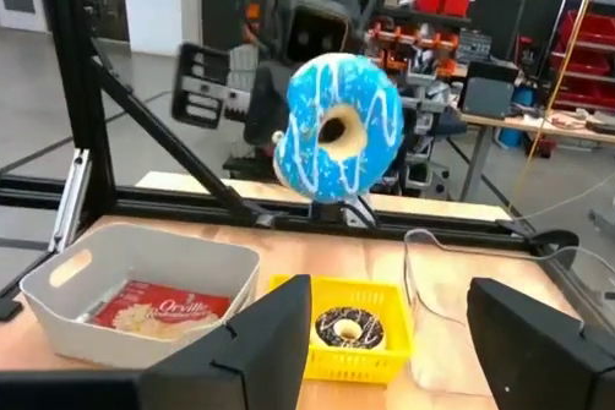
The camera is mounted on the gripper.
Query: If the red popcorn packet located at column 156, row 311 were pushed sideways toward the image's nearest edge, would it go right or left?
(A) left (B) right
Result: A
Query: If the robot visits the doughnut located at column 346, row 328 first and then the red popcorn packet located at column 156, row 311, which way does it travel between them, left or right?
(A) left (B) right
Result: A
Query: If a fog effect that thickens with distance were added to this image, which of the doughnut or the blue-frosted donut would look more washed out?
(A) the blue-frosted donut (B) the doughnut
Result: B
